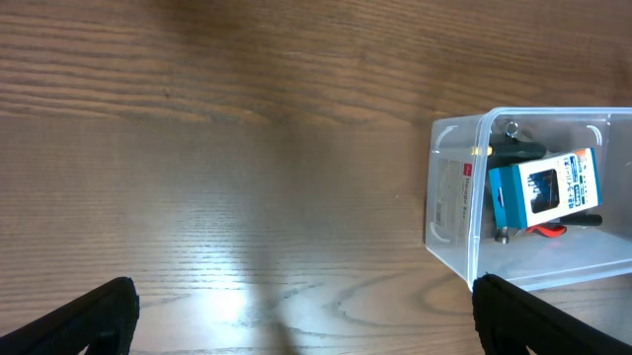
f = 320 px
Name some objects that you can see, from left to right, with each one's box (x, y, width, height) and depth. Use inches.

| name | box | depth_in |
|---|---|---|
| clear plastic bin | [425, 107, 207, 183] | 12.8 |
| blue and white box | [489, 148, 112, 81] | 14.8 |
| red handled tool | [526, 224, 41, 14] | 16.9 |

